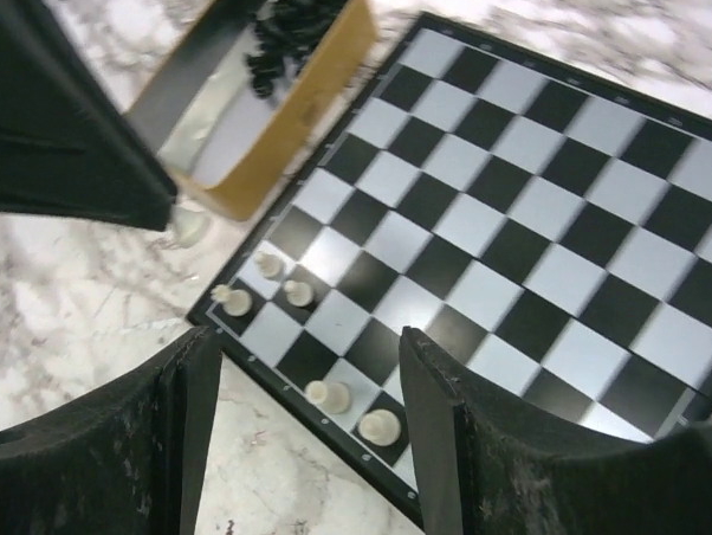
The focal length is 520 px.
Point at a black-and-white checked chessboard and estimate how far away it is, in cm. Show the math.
Location: (519, 211)
Opposite edges: (338, 123), (709, 413)
Size in pixels = sqrt((709 - 338)^2 + (413 - 123)^2) = 471 px
Actual size: about 27.7 cm
Depth = focal length * actual size / size in pixels = 520 * 27.7 / 471 = 30.6 cm
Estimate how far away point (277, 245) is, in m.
0.35
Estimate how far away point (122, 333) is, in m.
0.39
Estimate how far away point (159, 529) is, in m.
0.10
